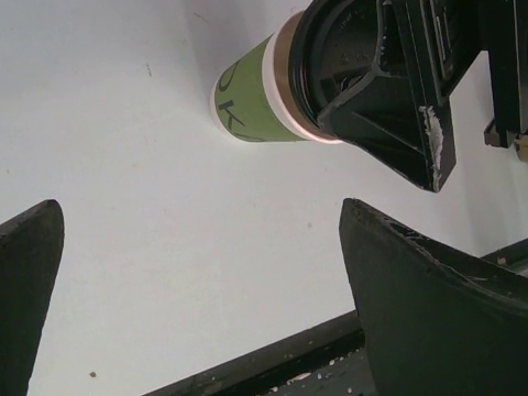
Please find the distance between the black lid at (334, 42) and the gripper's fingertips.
approx. 0.156 m
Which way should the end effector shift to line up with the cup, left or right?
right
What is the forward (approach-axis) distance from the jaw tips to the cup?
approx. 0.144 m
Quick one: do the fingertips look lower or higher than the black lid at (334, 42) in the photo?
lower
